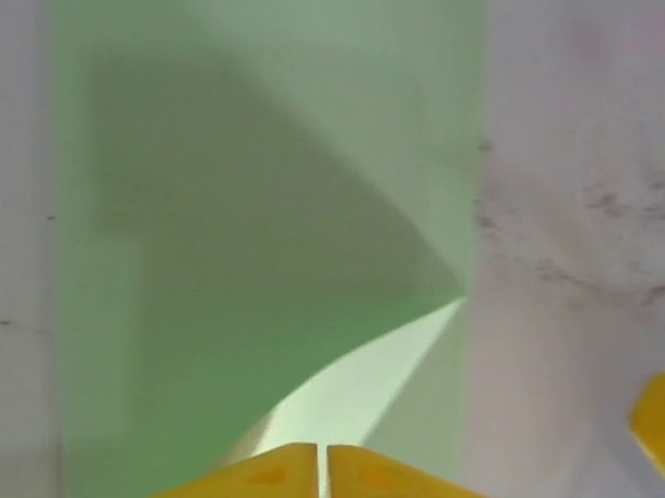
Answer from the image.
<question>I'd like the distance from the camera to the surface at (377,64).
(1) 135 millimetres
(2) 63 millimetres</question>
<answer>1</answer>
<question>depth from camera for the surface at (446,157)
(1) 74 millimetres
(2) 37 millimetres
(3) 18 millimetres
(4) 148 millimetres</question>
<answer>4</answer>
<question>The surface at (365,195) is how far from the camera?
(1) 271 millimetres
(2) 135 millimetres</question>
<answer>2</answer>
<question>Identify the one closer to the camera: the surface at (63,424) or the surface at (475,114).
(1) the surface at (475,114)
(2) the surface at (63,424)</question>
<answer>2</answer>
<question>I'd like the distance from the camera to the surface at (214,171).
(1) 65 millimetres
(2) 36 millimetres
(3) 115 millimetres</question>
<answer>3</answer>
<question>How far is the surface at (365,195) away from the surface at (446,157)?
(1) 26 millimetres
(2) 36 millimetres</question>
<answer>1</answer>
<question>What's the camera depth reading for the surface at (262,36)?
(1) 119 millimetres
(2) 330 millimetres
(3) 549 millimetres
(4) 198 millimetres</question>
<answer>1</answer>
